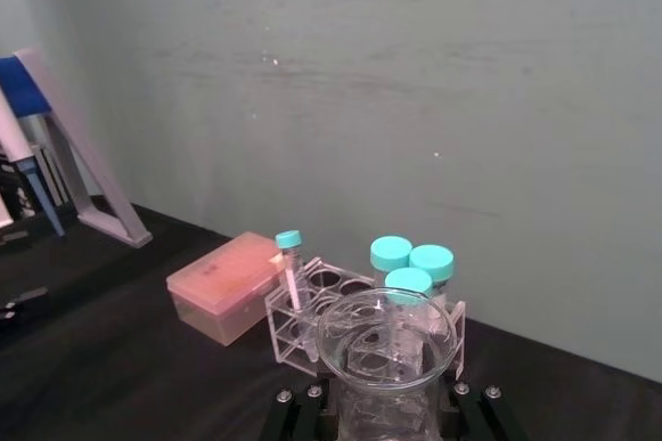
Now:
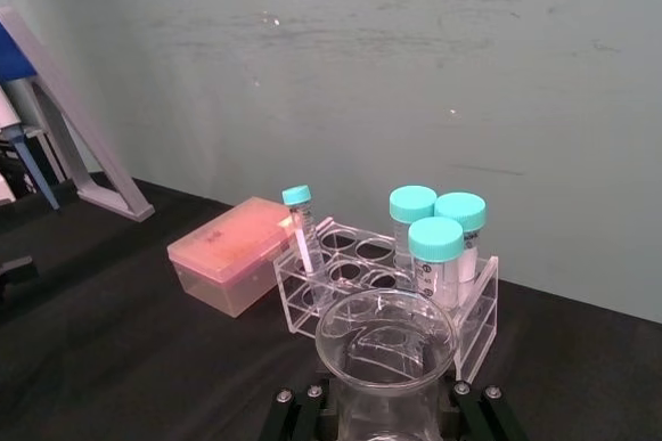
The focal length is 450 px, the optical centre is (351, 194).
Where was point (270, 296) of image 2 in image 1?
[259, 328]
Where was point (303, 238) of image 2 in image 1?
[292, 277]
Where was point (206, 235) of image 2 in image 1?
[203, 268]
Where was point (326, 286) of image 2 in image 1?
[311, 322]
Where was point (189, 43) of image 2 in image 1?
[191, 75]
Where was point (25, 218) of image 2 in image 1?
[31, 241]
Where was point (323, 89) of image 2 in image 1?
[316, 126]
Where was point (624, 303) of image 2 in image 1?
[592, 340]
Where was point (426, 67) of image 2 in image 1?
[413, 113]
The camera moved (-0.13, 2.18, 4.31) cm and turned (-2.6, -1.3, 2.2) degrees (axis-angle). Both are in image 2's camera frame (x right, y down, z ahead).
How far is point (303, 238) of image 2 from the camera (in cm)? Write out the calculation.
Match in image 1: (292, 277)
Lens distortion: small
Without the rotation = (292, 277) rotated by (2.6, 1.3, -2.2) degrees = (306, 258)
Disparity in y = 258 − 238 = 20 px
Pixels from centre = 258 − 194 = 64 px
Depth = (focal length × move down − pixels from centre × move ahead) ÷ disparity = (450 × 2.18 − 64 × 4.31) ÷ 20 = (981 − 275.84) ÷ 20 = 705.16 ÷ 20 = 35.3 cm
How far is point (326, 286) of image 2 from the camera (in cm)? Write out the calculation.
Match in image 1: (311, 322)
Lens distortion: small
Without the rotation = (311, 322) rotated by (2.6, 1.3, -2.2) degrees = (326, 301)
Disparity in y = 301 − 286 = 15 px
Pixels from centre = 301 − 194 = 107 px
Depth = (focal length × move down − pixels from centre × move ahead) ÷ disparity = (450 × 2.18 − 107 × 4.31) ÷ 15 = (981 − 461.17) ÷ 15 = 519.83 ÷ 15 = 34.7 cm
